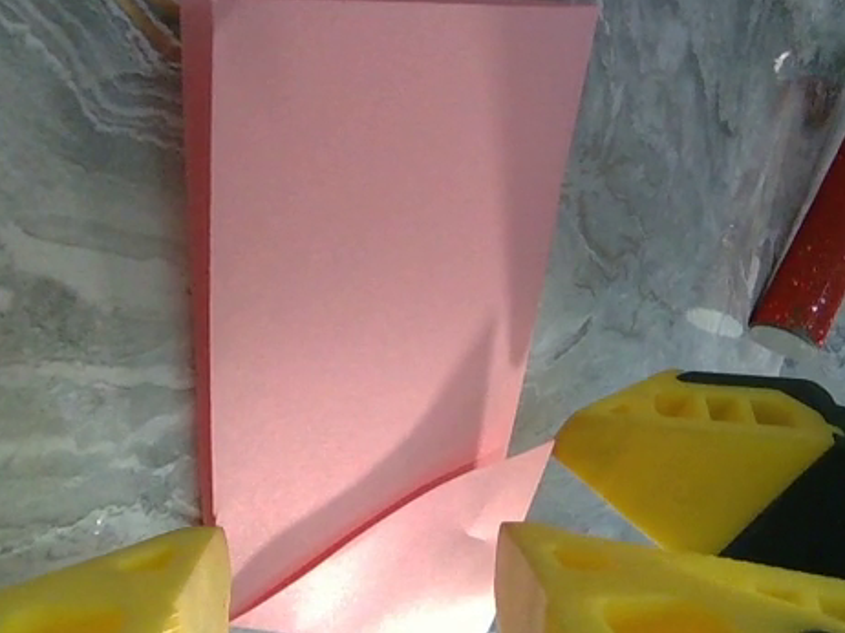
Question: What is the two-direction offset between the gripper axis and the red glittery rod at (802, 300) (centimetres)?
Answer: right 25.8 centimetres and down 11.0 centimetres

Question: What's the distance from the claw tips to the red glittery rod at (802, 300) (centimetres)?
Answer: around 41.4 centimetres

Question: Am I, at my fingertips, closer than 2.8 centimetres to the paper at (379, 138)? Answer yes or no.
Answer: no

